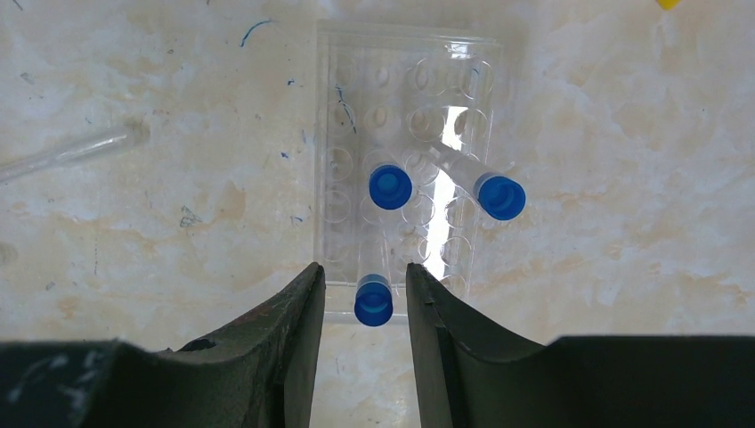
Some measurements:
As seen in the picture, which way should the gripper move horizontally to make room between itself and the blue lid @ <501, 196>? Left
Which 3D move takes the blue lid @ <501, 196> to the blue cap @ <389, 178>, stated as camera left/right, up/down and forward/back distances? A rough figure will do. Left 4 cm, up 0 cm and back 1 cm
